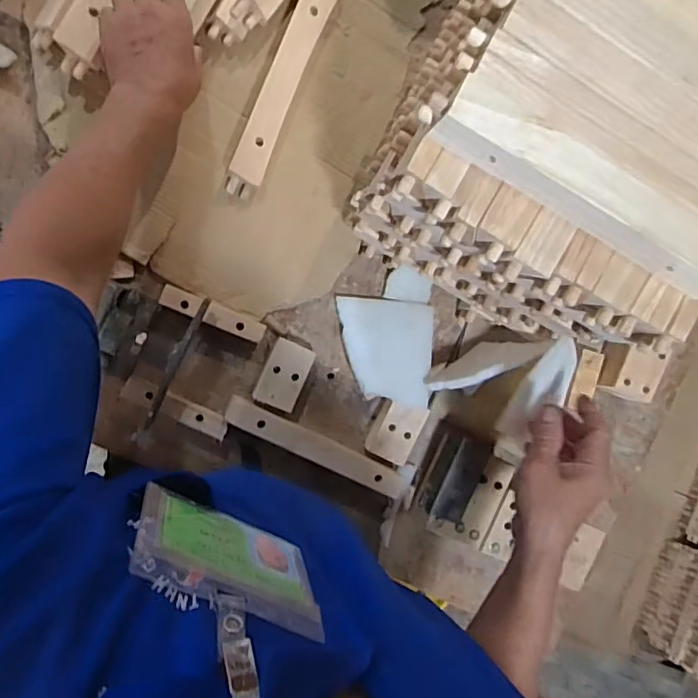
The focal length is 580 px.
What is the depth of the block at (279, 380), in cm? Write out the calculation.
Opposite edges: (298, 343), (269, 407)
True size ≈ 8.3 cm
Size in the image = √((298 − 269)² + (407 − 343)²) = 70 px
Depth = focal length × true size / size in the image = 580 × 8.3 / 70 = 68.8 cm
